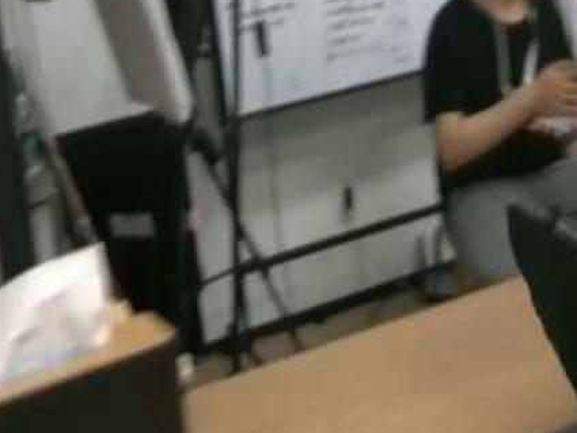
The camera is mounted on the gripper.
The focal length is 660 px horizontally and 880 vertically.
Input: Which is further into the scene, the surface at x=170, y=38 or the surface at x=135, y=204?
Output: The surface at x=135, y=204
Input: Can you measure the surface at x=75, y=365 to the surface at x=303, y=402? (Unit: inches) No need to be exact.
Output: 9 in
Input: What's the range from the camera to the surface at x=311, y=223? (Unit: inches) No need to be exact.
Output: 113 in
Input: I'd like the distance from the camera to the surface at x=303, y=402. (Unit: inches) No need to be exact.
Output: 25 in
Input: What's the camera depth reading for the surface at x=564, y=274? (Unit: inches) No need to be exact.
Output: 4 in
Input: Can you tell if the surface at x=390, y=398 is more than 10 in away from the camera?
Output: Yes
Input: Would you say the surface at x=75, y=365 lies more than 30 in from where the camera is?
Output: No
